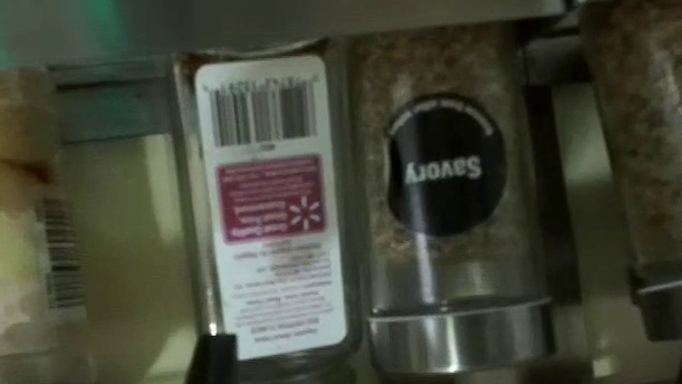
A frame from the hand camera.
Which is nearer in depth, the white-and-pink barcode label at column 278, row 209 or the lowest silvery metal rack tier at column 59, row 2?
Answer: lowest silvery metal rack tier
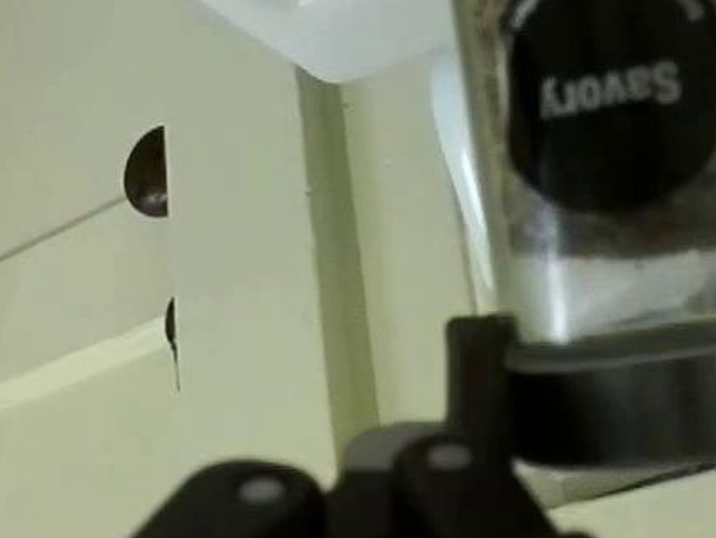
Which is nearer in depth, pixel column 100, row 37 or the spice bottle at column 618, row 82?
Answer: spice bottle at column 618, row 82
